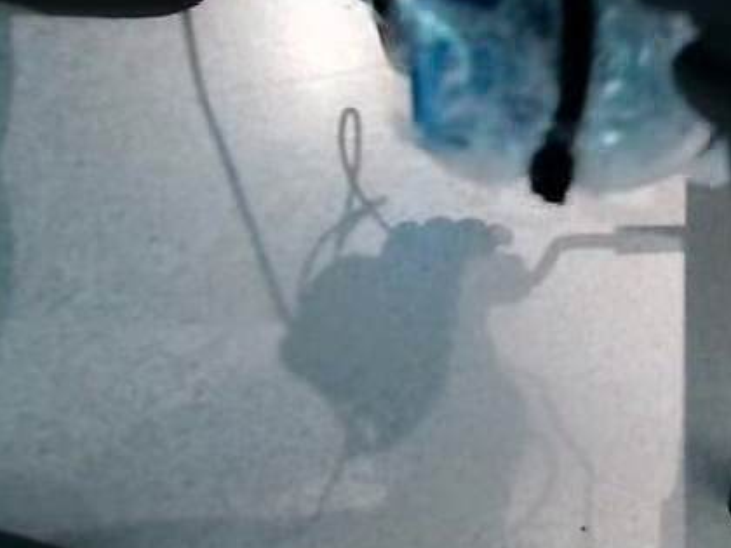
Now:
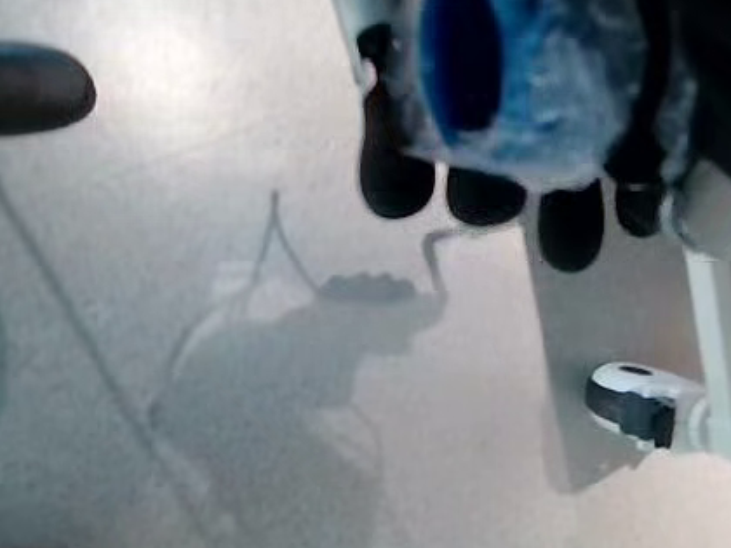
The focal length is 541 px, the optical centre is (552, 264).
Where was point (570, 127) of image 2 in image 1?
moved
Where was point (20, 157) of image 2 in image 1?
[110, 44]
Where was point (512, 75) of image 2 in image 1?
moved
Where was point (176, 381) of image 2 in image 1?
[231, 363]
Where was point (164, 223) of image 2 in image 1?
[260, 161]
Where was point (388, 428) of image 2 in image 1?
[471, 481]
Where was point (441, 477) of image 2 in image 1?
out of view
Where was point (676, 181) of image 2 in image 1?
on the gripper
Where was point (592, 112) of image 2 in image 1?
moved
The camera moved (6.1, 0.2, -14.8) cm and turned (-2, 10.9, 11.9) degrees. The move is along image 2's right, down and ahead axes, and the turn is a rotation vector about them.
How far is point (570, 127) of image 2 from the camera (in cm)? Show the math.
In image 1: it moved, so can't triangulate
Depth by eye ≈ 8.6 cm
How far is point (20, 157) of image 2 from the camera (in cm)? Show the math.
In image 1: (110, 44)
Lens distortion: small
With the camera's turn undone = (110, 44) rotated by (2, -10.9, -11.9) degrees = (-156, 102)
Parallax in x = -156 - 20 = -176 px
Pixels from centre = -156 - 552 = -708 px
Depth = (focal length * move right - pixels from centre * move ahead) / parallax = (541 * 6.1 - (-708) * (-14.8)) / (-176) = (3300.1 - 10478.4) / (-176) = -7178.3 / (-176) = 40.8 cm
